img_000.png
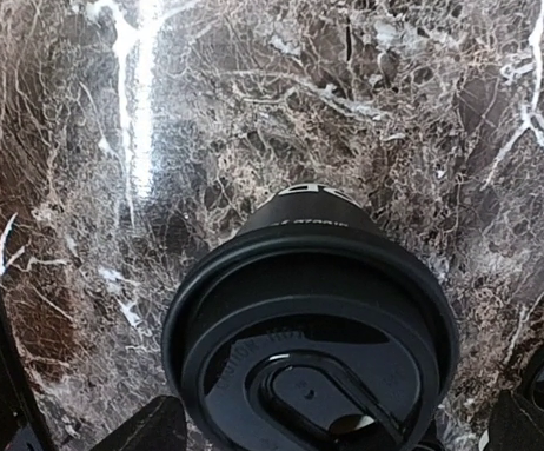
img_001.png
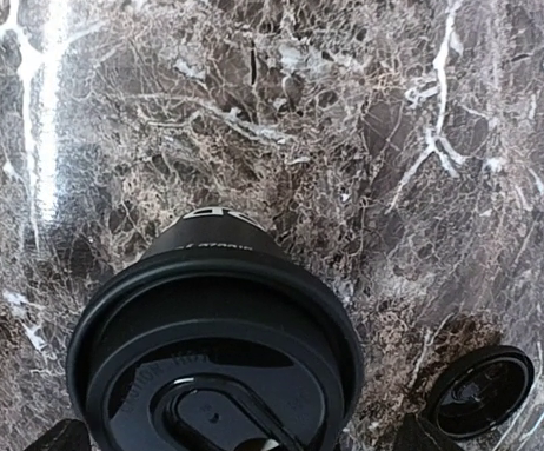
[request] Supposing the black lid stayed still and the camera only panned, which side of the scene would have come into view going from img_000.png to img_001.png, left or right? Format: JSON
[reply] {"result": "right"}
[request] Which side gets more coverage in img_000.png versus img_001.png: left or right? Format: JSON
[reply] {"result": "left"}
